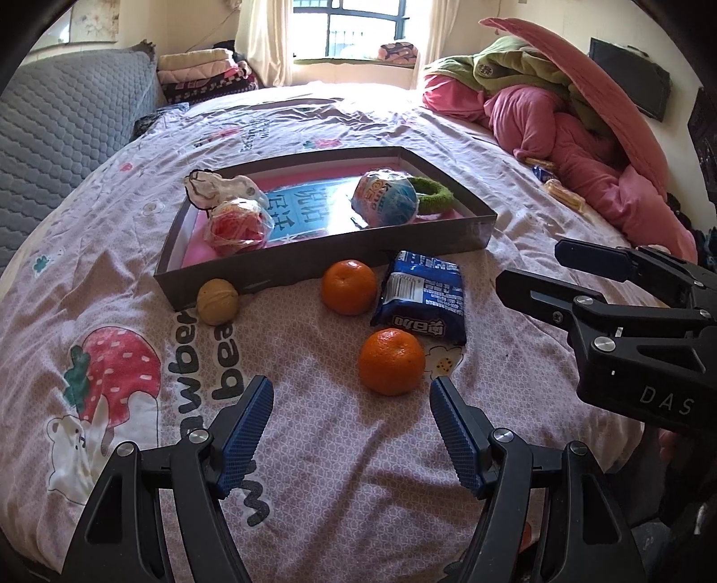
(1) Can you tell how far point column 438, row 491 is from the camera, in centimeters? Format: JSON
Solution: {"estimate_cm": 11.7}
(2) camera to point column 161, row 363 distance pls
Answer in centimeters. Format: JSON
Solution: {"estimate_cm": 15.4}
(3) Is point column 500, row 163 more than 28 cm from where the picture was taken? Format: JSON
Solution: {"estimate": true}
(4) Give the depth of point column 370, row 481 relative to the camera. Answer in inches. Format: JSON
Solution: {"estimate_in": 4.8}
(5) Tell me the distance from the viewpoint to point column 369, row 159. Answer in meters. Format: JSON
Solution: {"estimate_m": 0.371}
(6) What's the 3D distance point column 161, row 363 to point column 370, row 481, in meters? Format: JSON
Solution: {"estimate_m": 0.153}
